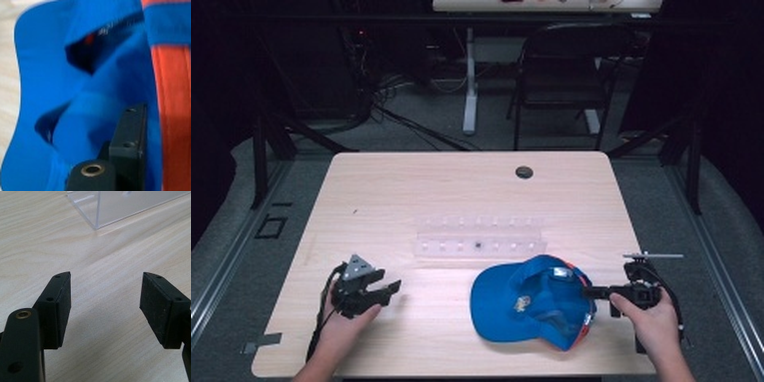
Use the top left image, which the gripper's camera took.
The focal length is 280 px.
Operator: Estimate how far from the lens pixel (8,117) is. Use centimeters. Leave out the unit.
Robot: 33.1
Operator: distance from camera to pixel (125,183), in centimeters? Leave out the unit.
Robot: 7.2
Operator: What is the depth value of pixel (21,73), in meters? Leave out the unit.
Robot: 0.299
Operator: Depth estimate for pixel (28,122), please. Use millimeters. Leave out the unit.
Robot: 286
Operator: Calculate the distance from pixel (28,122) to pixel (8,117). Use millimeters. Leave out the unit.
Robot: 55
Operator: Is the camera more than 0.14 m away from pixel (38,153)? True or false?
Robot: True.
